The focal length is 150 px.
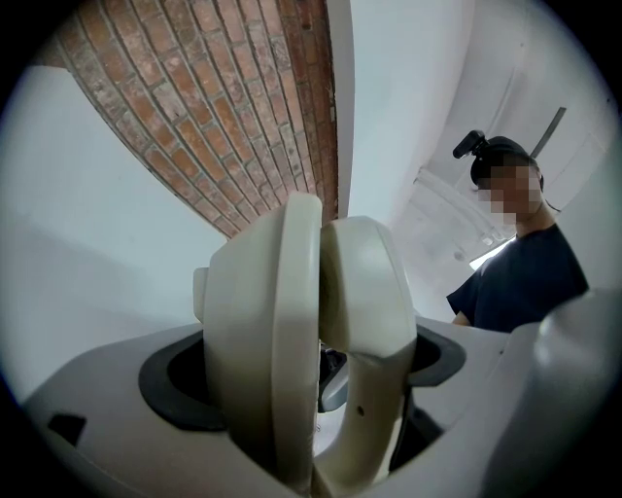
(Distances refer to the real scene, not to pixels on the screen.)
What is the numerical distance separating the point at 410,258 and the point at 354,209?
2757 mm

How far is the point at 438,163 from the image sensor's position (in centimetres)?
142.2

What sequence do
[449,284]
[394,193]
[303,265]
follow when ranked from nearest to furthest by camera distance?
[303,265]
[394,193]
[449,284]

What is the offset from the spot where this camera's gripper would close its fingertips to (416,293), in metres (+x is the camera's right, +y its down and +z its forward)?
(2.486, 1.041, 2.957)

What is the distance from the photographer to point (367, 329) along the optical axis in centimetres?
5.3

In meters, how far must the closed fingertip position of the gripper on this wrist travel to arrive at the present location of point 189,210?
0.56

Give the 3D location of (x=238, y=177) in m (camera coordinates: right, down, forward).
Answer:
(-0.278, -0.263, 0.482)

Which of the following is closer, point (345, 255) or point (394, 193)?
point (345, 255)

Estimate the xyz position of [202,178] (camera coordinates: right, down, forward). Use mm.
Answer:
(-366, -230, 392)

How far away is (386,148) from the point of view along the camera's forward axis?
0.71m

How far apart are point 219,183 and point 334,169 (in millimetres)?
622

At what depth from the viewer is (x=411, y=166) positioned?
120.8 cm

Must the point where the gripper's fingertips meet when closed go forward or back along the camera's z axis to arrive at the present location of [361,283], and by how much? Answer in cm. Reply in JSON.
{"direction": "back", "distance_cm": 5.2}

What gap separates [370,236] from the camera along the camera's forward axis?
6.4 centimetres

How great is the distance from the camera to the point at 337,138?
63.7 centimetres

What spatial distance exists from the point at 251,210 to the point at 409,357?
70.1cm

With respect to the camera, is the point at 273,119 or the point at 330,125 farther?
the point at 330,125

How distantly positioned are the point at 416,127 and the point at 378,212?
0.87 metres

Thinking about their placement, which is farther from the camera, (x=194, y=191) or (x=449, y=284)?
(x=449, y=284)

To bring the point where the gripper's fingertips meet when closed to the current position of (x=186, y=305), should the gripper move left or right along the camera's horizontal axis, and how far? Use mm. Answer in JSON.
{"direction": "left", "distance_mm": 223}

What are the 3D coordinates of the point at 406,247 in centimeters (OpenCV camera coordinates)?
(206.3, -1.4, 294.7)

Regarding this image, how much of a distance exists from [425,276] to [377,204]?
8.785ft

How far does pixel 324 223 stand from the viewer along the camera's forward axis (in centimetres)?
116.2

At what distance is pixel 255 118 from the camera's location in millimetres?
366

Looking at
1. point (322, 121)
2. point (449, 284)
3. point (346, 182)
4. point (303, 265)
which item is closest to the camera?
point (303, 265)

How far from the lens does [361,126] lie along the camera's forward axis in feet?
1.61

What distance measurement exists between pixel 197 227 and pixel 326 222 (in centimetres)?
91.2
